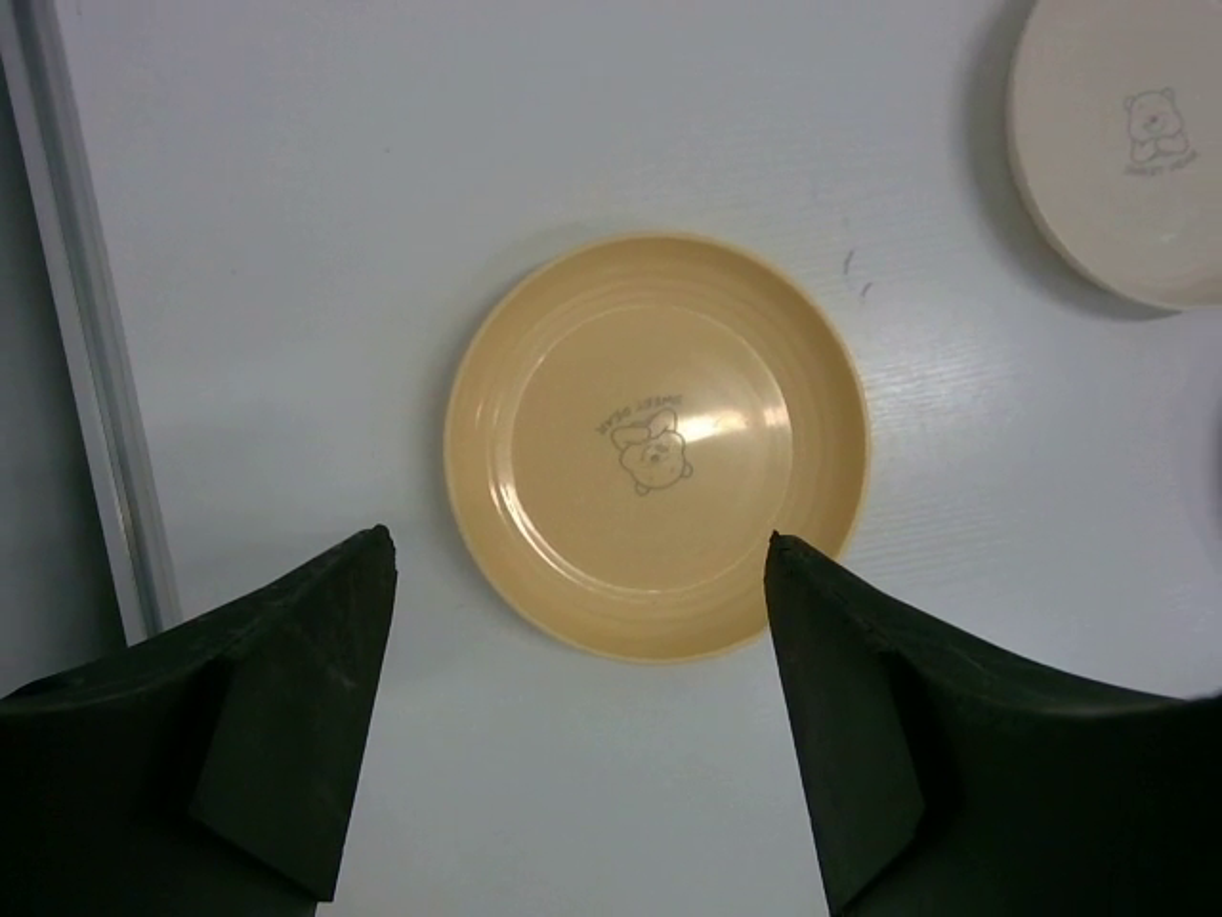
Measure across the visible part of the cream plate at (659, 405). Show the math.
Real size ~ 19.7 cm
Opposite edges: (504, 596), (800, 293)
Apparent size = sqrt((800 - 504)**2 + (596 - 293)**2) = 424 px
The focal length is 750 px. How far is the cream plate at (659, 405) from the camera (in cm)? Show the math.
Depth = focal length * real size / apparent size = 750 * 19.7 / 424 = 34.8 cm
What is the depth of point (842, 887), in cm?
10.3
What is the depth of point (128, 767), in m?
0.065
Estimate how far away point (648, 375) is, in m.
0.361
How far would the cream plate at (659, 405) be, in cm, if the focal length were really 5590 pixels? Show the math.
Depth = focal length * real size / apparent size = 5590 * 19.7 / 424 = 259.7 cm
